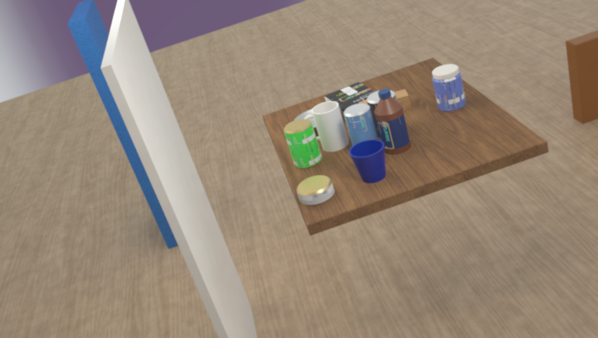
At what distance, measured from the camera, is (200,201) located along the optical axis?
6.586 feet

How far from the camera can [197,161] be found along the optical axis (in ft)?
12.10

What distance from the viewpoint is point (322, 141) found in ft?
5.90

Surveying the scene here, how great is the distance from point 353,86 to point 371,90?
0.09 meters

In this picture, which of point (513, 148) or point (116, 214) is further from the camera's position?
point (116, 214)

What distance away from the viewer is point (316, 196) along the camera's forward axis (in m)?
1.57

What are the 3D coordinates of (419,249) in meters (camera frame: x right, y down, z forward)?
(0.432, 0.290, 2.468)

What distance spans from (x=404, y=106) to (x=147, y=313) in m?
1.32

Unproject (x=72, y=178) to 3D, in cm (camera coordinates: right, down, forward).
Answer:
(-130.6, 5.5, 396.8)

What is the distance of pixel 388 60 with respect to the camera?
13.806 ft

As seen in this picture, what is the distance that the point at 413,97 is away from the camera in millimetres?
1955

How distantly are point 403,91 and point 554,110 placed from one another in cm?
146.5

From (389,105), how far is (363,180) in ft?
0.64

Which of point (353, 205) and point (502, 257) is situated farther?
point (502, 257)

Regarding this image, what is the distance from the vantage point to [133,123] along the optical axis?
4.391 ft

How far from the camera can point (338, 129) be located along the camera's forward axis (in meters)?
1.77

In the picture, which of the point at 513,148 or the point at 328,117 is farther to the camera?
the point at 328,117
